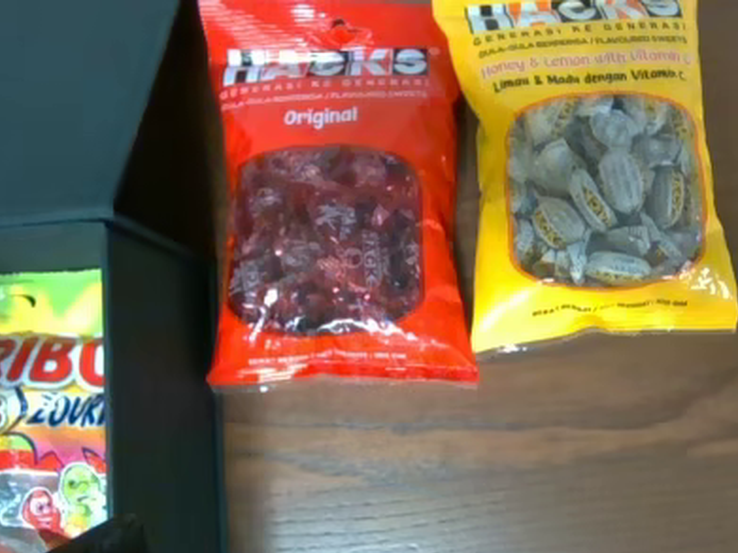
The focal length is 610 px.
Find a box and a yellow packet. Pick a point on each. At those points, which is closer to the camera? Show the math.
Box: at (27, 163), depth ~ 20.7 cm
Yellow packet: at (603, 257), depth ~ 24.1 cm
Comparison: 20.7 < 24.1
Closer: box
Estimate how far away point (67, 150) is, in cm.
20.7
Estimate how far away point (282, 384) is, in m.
0.270
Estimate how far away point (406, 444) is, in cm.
26.7
